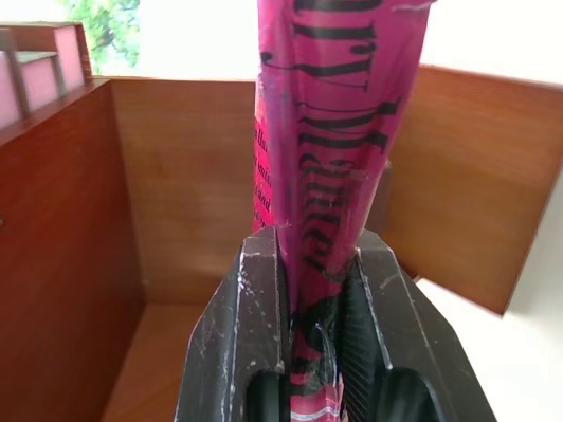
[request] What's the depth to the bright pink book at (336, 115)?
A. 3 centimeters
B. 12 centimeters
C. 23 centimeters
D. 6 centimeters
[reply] D
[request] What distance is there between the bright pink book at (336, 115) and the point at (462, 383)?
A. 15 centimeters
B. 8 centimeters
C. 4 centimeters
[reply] C
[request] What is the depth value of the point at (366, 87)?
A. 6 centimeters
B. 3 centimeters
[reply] A
